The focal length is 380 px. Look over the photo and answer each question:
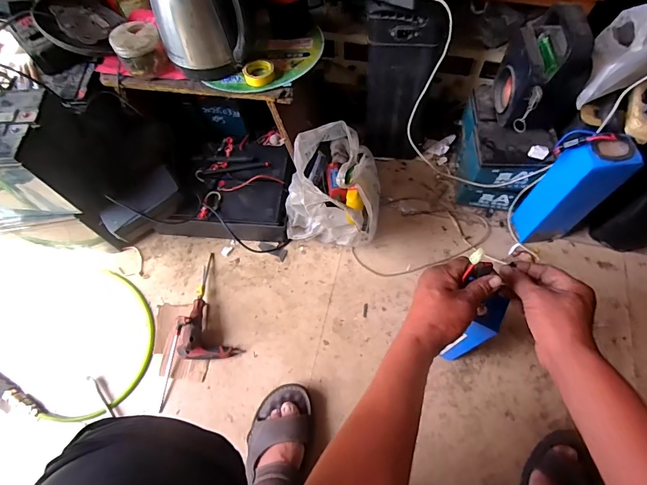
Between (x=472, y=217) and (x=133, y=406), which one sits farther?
(x=472, y=217)

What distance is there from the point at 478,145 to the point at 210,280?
629mm

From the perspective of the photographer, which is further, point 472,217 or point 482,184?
point 472,217

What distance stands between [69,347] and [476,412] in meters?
1.031

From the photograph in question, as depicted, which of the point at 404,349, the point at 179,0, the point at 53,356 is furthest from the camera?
the point at 53,356

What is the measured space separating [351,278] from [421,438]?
33.3 cm

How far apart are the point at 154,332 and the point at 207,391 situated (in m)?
0.167

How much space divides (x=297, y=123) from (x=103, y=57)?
0.409 meters

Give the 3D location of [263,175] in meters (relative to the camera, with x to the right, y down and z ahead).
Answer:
(-0.129, -0.143, 0.810)

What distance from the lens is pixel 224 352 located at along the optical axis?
75.9 cm

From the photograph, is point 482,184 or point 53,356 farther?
point 53,356

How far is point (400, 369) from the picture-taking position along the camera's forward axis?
393 millimetres

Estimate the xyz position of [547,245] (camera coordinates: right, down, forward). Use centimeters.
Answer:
(49.8, 0.7, 84.5)

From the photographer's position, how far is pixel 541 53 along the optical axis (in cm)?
63.2

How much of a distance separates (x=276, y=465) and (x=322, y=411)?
13.5 centimetres

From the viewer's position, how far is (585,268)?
81.9 centimetres

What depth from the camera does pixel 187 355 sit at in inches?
29.36

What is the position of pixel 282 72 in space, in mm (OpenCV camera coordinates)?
(-78, -324, 725)

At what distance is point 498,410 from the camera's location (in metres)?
0.714

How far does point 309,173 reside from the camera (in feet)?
2.948

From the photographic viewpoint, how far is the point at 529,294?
45.5 centimetres

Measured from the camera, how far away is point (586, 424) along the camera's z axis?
36.5 cm

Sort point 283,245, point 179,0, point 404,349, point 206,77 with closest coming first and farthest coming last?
point 404,349, point 179,0, point 206,77, point 283,245
